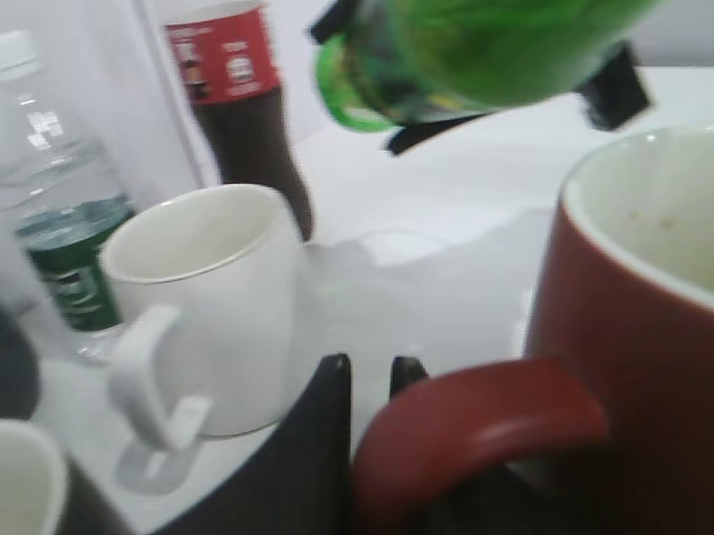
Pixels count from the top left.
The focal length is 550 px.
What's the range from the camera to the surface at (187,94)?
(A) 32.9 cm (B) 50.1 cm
(A) 32.9 cm
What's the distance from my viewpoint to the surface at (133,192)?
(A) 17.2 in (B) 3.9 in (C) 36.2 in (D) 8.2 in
(A) 17.2 in
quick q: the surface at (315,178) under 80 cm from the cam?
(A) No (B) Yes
(B) Yes
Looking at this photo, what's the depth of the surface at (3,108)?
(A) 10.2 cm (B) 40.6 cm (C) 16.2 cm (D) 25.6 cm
(D) 25.6 cm
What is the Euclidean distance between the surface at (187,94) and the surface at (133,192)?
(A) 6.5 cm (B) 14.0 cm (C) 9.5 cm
(B) 14.0 cm
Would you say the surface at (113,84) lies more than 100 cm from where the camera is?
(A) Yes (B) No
(B) No
